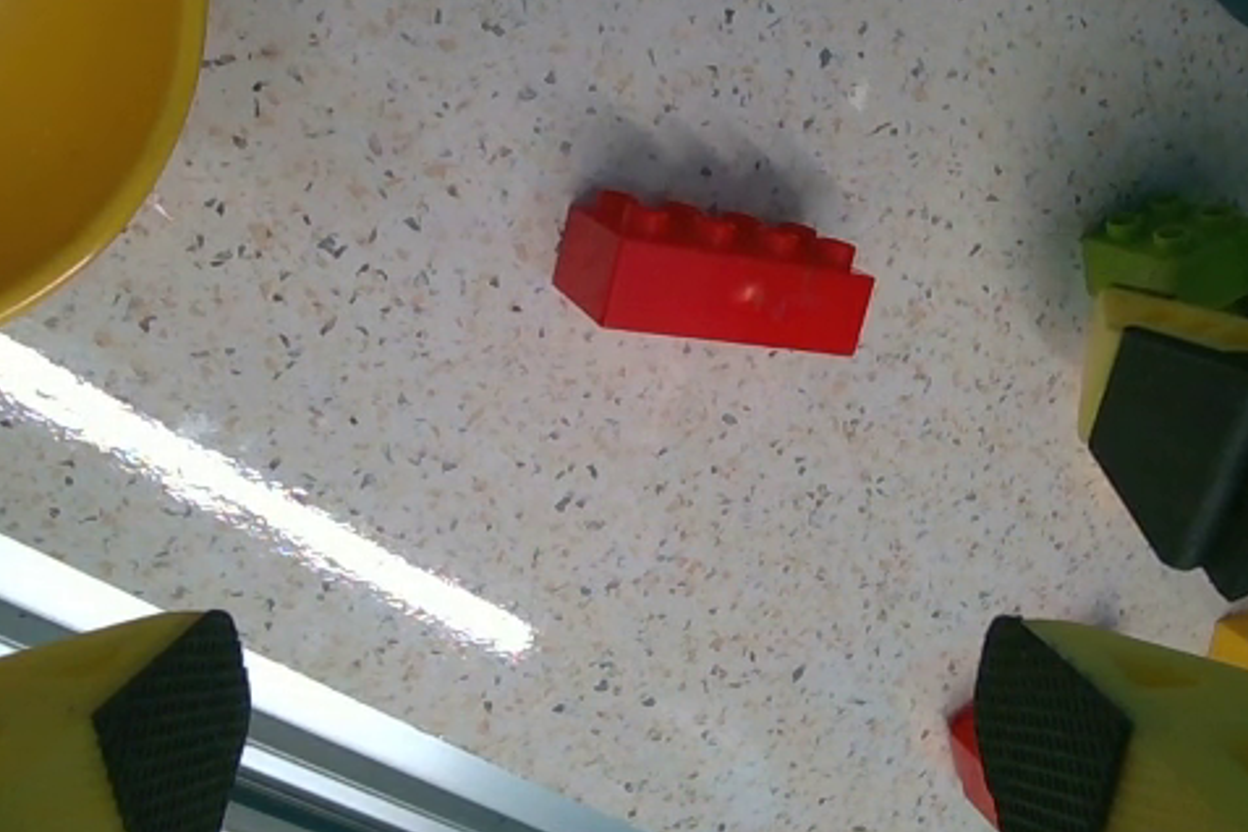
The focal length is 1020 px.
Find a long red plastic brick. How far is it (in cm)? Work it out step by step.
Location: (686, 270)
Edge pixels: (561, 250), (867, 307)
Apparent span = √((867 − 561)² + (307 − 250)²) = 311 px
Physical span ≈ 6.9 cm
Distance from the camera = focal length × physical span / apparent span = 1020 × 6.9 / 311 = 22.6 cm
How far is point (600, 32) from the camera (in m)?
0.221
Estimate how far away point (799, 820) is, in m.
0.315
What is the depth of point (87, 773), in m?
0.066
